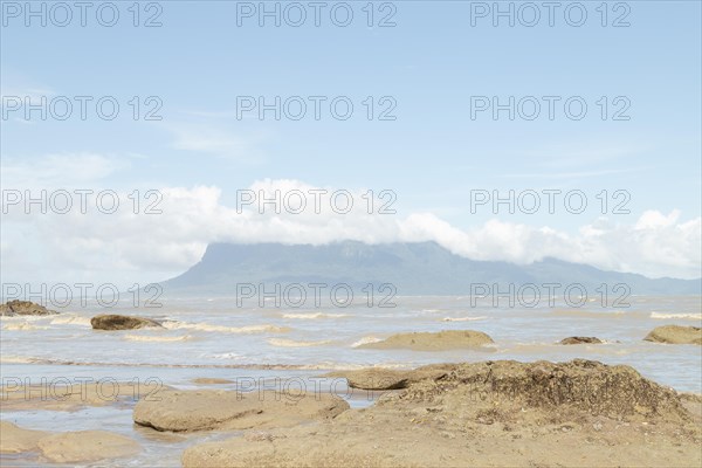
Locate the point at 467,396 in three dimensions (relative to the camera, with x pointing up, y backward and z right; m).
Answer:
(-1.95, -8.94, 1.40)

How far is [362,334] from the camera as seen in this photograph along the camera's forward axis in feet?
111

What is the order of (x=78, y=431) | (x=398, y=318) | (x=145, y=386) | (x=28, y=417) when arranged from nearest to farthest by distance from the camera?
(x=78, y=431)
(x=28, y=417)
(x=145, y=386)
(x=398, y=318)

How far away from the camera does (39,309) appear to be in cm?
6294

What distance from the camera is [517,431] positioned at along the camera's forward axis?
26.5ft

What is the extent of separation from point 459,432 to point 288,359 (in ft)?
45.2

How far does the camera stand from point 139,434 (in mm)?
9625

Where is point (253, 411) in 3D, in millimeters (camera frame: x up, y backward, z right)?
(-2455, -10289, -1353)

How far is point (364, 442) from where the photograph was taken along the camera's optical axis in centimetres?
756

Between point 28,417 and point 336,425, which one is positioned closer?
point 336,425

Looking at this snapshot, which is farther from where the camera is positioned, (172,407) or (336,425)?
(172,407)

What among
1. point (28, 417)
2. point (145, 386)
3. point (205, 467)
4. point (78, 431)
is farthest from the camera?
point (145, 386)

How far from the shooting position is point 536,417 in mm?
8430

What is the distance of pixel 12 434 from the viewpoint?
8977 millimetres

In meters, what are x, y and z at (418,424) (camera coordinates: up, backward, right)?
(-2.12, -8.27, 0.75)

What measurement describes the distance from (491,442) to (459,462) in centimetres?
77

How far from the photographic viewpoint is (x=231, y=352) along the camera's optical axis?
24188 mm

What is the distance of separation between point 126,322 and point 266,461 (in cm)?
3316

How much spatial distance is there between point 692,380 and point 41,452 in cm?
1260

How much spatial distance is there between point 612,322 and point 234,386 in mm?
34512

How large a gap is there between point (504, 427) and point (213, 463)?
3.16 m

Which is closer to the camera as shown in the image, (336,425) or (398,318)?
(336,425)

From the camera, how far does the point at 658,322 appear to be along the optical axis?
43.1 m
